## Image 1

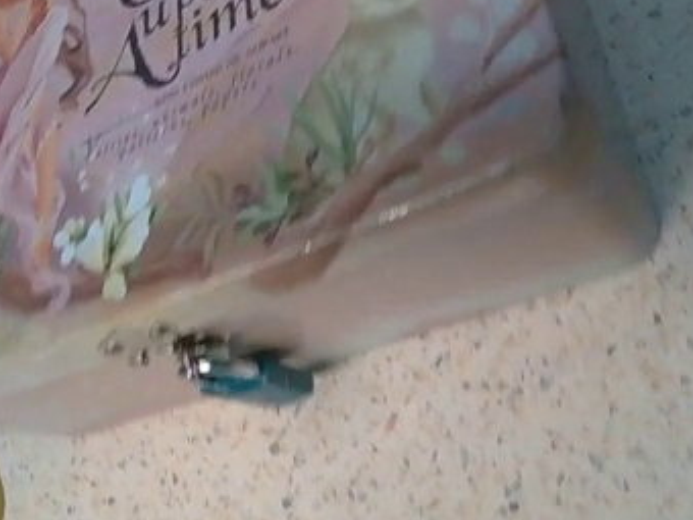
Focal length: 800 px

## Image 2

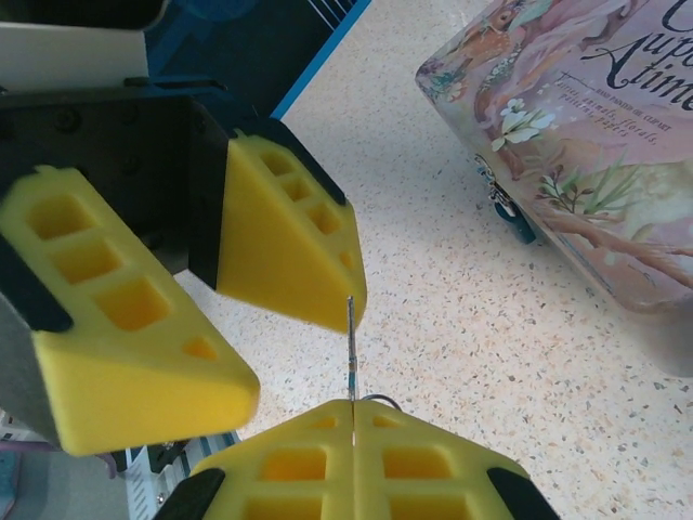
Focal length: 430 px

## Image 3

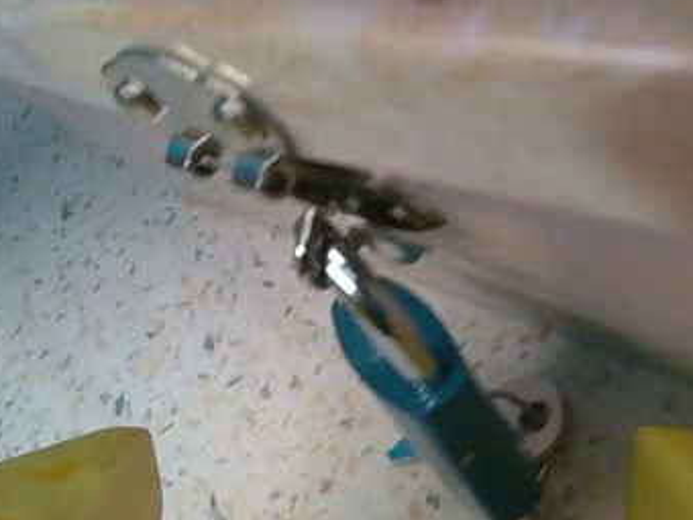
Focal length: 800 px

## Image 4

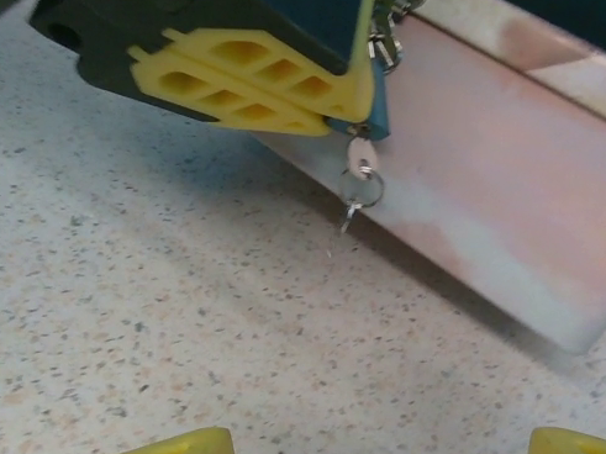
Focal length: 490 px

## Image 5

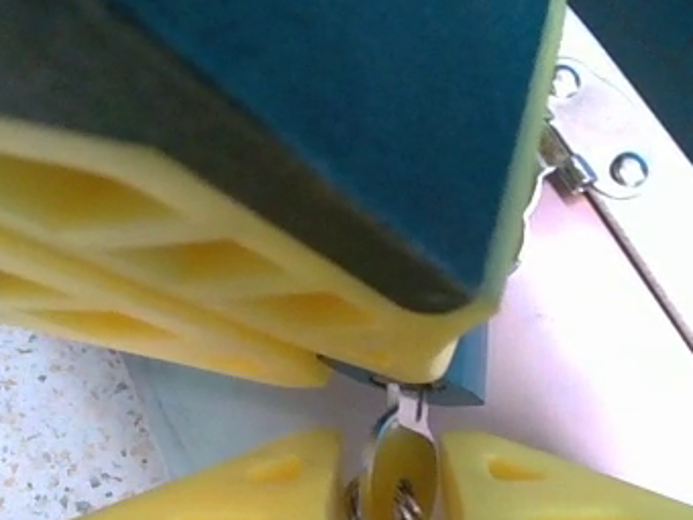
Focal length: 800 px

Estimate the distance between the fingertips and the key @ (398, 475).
8 mm.
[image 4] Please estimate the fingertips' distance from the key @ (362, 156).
96 mm.
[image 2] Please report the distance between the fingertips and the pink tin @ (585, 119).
185 mm.
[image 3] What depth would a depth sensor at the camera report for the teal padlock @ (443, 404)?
82 mm.
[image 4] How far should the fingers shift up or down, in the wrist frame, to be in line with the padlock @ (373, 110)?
Up 51 mm.
